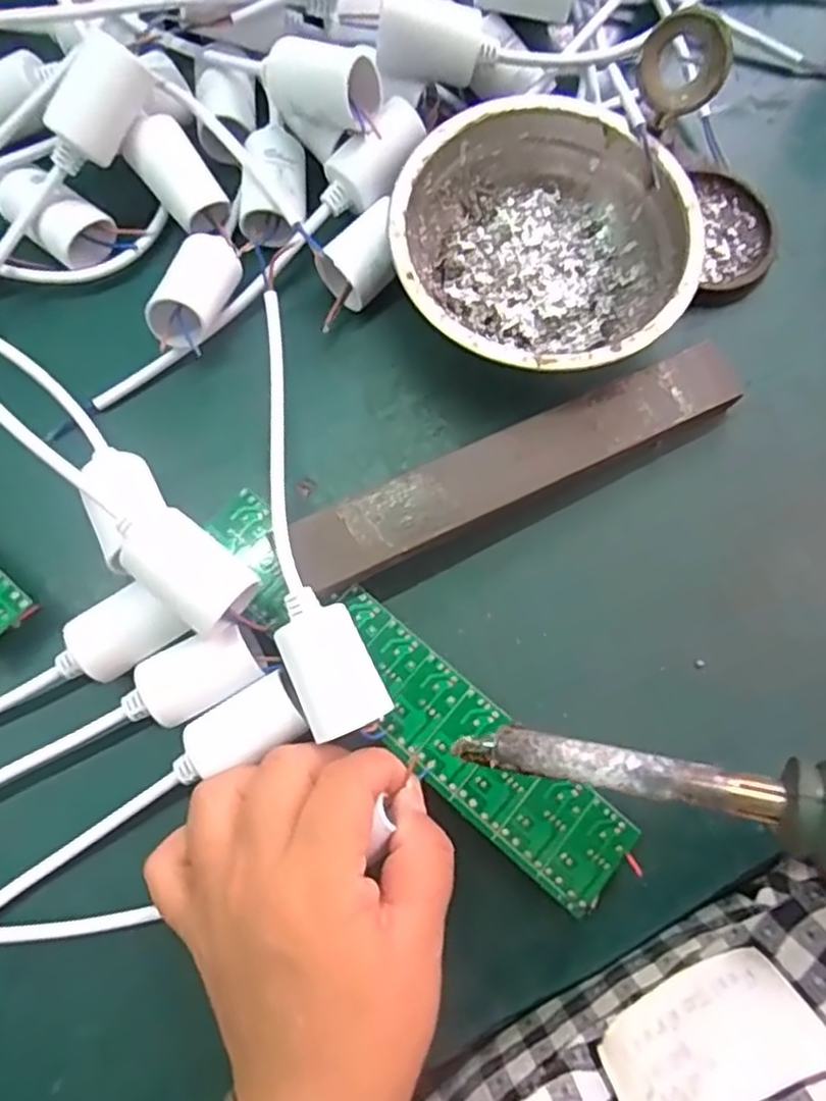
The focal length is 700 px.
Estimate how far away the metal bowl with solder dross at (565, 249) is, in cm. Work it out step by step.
Endpoints: (388, 233), (704, 233)
Physical size ≈ 13.9 cm
Size in pixels = 704 - 388 = 316 px
Depth = focal length × physical size / size in pixels = 700 × 13.9 / 316 = 30.8 cm
